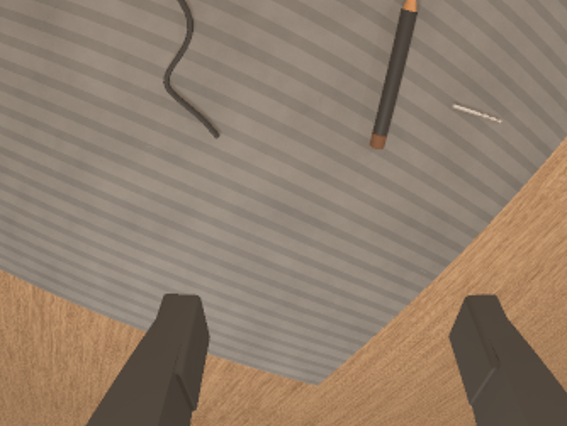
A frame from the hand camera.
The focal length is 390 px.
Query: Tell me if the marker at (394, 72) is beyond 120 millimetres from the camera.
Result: Yep
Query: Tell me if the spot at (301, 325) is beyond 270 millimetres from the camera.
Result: Yep
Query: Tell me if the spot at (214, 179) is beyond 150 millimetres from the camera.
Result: Yep
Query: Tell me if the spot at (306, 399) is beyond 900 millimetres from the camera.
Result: Yep
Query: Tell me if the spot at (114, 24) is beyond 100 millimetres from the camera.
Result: Yep
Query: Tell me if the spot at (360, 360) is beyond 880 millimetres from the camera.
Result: Yep
